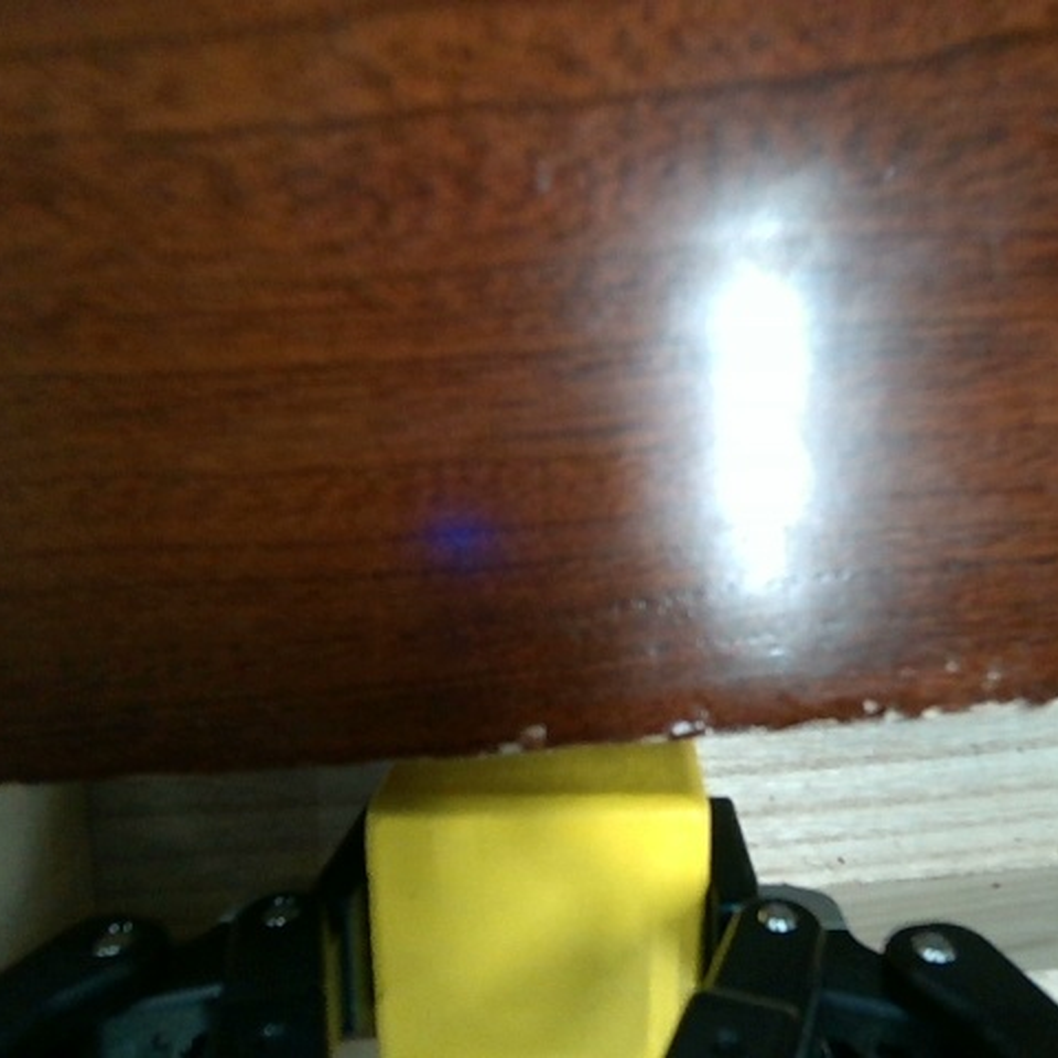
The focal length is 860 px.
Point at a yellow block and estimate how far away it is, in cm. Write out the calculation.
Pixel: (534, 891)
Edges: (369, 900), (704, 900)
Size in the image = 704 - 369 = 335 px
True size ≈ 4.9 cm
Distance = focal length * true size / size in the image = 860 * 4.9 / 335 = 12.6 cm
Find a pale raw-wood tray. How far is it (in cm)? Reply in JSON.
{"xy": [1050, 774], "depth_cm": 20.9}
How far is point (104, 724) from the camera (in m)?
0.100
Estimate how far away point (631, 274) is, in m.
0.103
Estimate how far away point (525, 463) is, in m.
0.103
